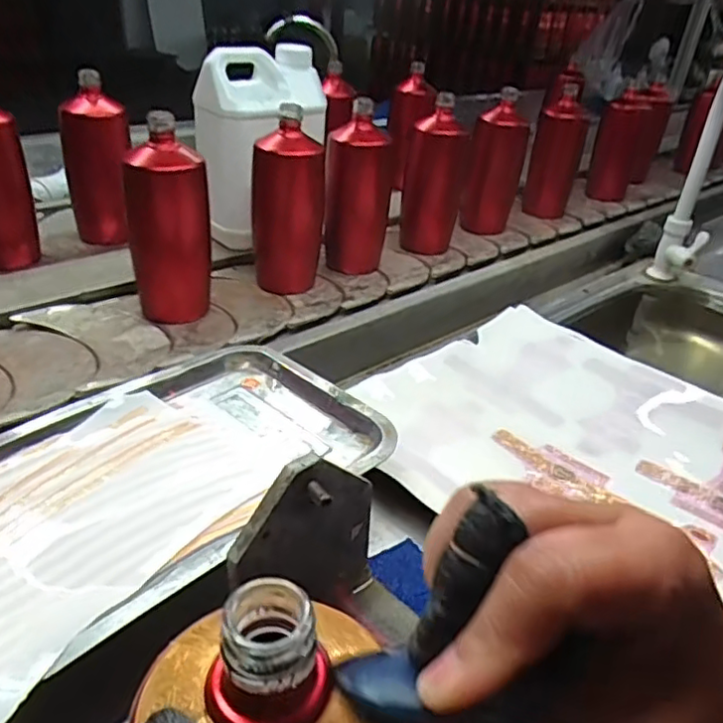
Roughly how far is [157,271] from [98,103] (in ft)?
0.924

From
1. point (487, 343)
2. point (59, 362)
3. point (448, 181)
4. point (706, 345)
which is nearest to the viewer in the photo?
point (59, 362)

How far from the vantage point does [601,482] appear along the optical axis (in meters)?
0.528

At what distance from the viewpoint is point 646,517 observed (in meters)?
0.189

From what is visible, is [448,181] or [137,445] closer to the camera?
[137,445]

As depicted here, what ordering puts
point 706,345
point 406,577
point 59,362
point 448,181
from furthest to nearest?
1. point 448,181
2. point 706,345
3. point 59,362
4. point 406,577

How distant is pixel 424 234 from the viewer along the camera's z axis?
3.821ft

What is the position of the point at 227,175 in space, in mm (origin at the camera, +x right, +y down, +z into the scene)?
(-175, -245, 835)

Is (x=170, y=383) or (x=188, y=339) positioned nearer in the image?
(x=170, y=383)

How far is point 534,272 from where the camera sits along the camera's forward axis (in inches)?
36.46

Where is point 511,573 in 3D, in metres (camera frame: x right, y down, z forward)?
(0.039, 0.055, 0.165)

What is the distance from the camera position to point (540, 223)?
1.059m

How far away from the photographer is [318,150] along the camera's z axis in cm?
70.5

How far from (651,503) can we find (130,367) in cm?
47.5

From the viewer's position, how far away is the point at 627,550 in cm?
17.1

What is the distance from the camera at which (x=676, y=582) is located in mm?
168

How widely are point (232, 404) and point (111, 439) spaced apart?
0.328 feet

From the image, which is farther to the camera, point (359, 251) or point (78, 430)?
point (359, 251)

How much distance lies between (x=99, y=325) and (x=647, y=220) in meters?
0.906

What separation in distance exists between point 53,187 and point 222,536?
81.6 cm

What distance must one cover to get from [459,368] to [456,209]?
52.8cm

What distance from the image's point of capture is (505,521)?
0.564ft

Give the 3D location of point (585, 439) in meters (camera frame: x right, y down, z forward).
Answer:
(0.203, 0.071, 0.575)
